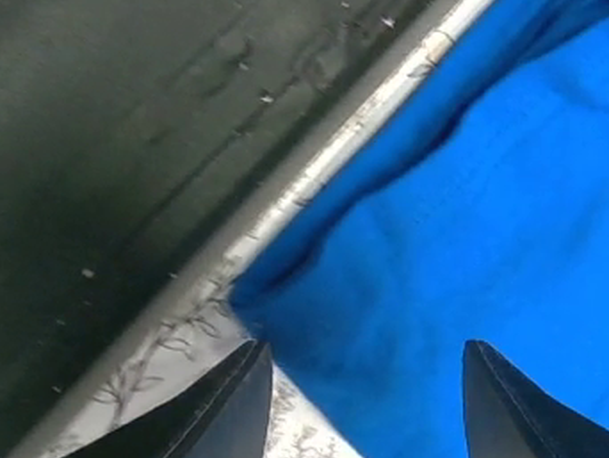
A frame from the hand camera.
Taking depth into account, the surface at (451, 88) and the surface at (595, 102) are 0.044m apart.
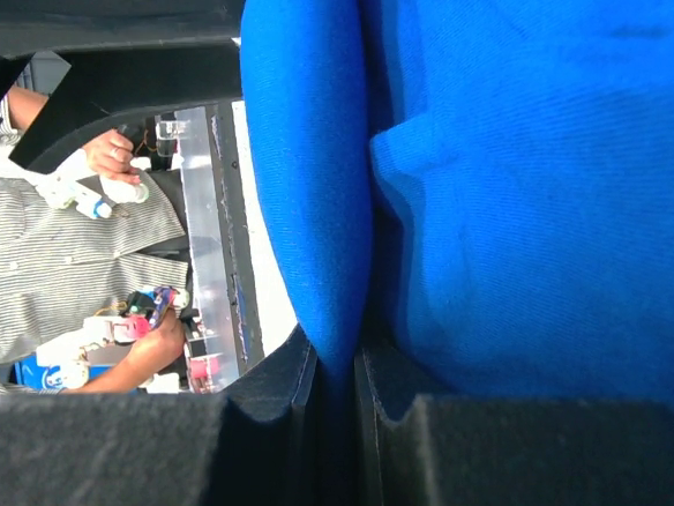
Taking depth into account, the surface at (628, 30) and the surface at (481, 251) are 0.043m apart.
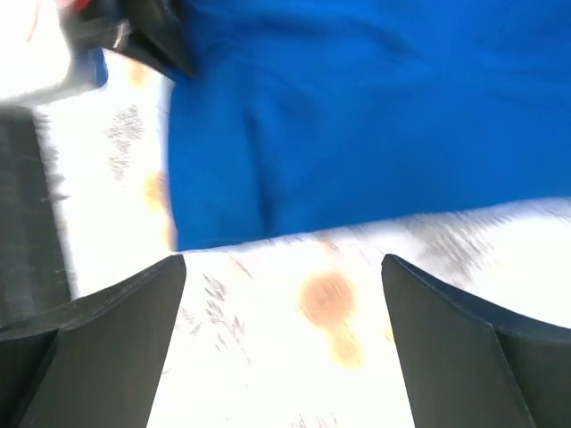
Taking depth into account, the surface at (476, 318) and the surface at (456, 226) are 0.173m apart.
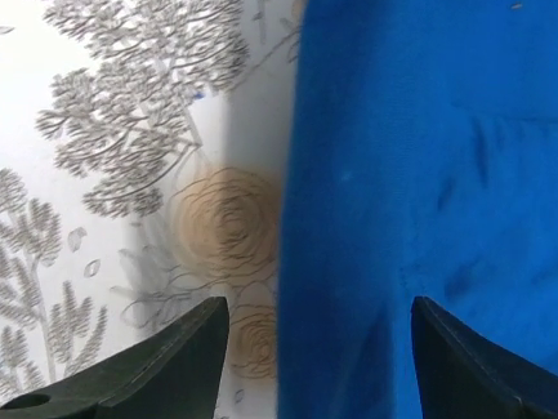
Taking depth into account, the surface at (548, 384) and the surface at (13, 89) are 0.162m apart.
